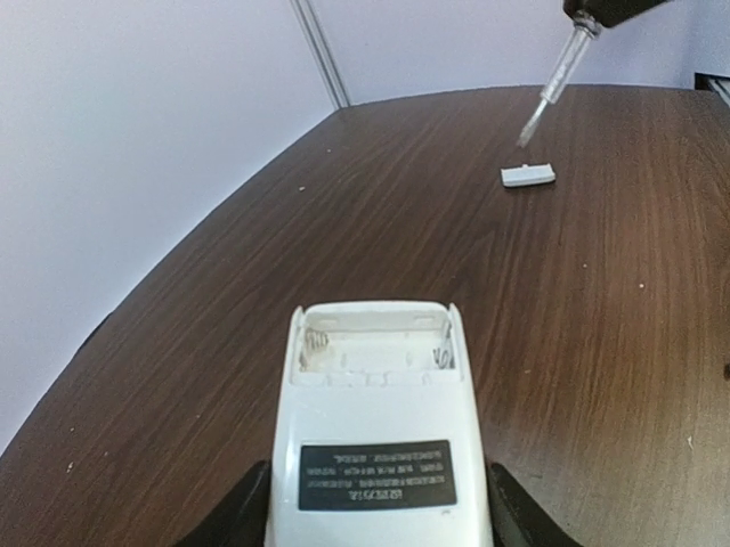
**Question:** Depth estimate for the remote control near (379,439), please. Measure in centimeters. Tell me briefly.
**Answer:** Close to 8.9cm.

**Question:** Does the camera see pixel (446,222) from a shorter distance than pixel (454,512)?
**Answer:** No

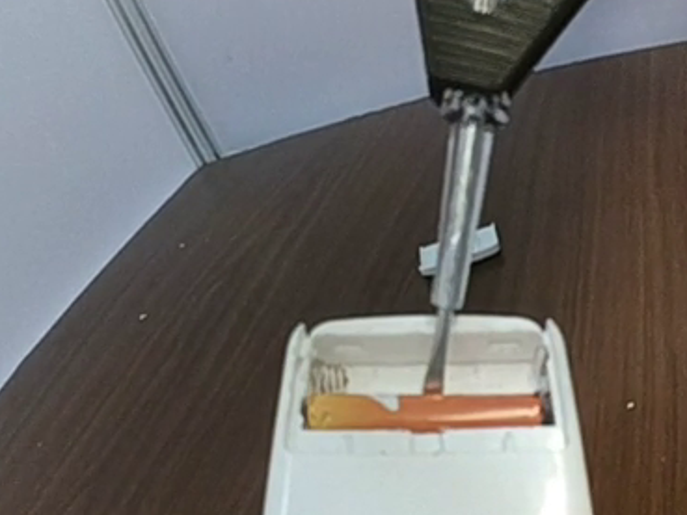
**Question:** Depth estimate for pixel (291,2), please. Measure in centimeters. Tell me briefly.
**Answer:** Close to 70.4cm.

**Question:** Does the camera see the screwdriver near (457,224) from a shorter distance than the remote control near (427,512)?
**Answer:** No

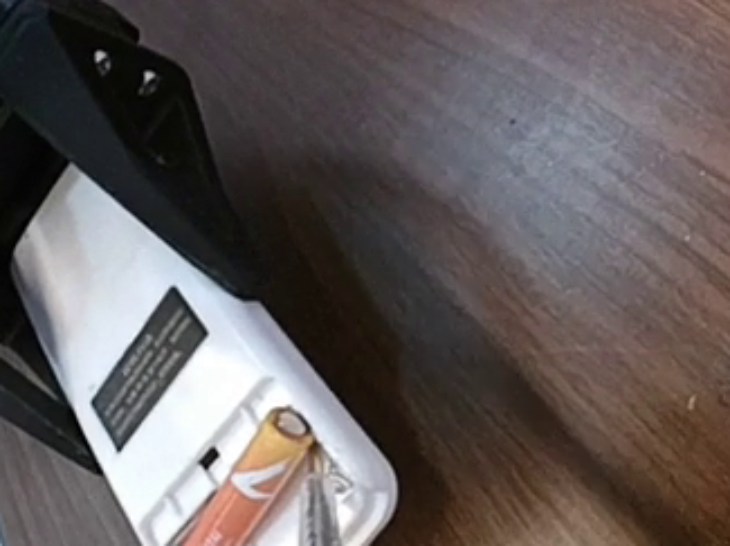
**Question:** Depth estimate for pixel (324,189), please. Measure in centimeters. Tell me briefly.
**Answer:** Close to 22.1cm.

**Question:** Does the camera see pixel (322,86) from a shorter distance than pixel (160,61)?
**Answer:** No

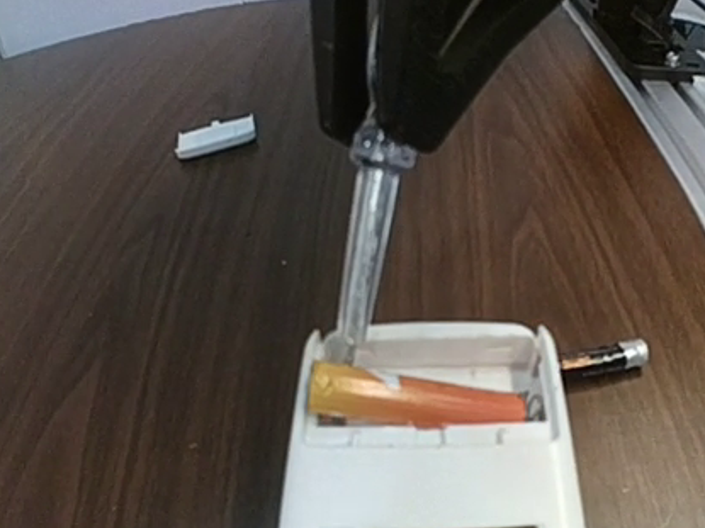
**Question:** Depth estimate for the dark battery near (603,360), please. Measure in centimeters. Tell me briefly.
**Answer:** Close to 18.0cm.

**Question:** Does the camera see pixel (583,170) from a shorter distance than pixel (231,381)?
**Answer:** No

